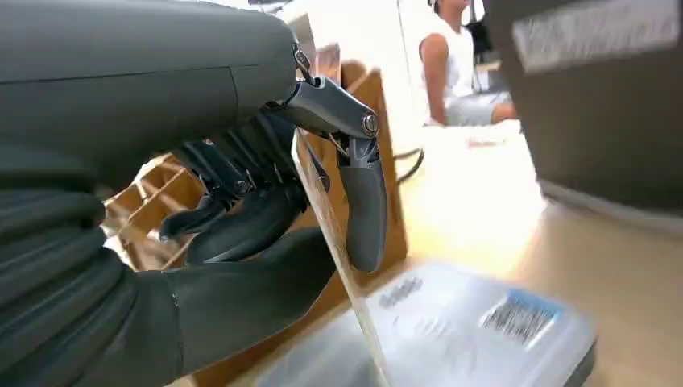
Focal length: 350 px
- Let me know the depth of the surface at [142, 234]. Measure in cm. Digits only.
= 22.1
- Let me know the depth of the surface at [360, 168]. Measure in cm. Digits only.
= 13.2
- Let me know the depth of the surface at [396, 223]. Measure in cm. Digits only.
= 24.0
